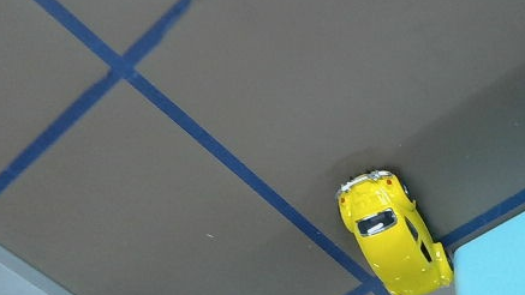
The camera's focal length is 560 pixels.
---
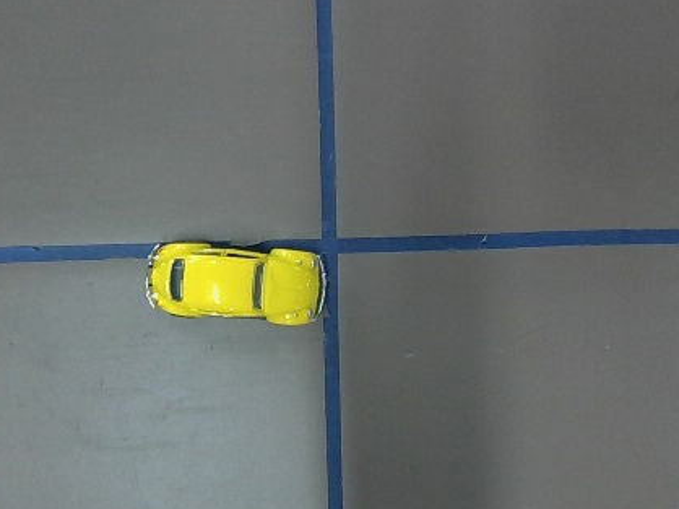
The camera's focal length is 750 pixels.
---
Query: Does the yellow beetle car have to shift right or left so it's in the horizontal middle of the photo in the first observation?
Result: left
